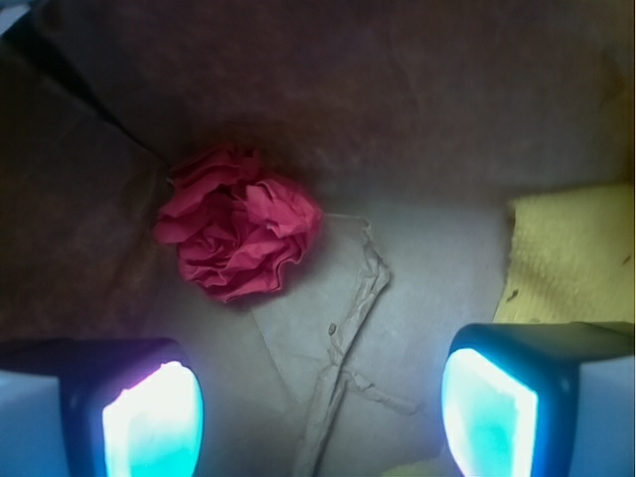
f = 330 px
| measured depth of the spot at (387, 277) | 12.6 centimeters |
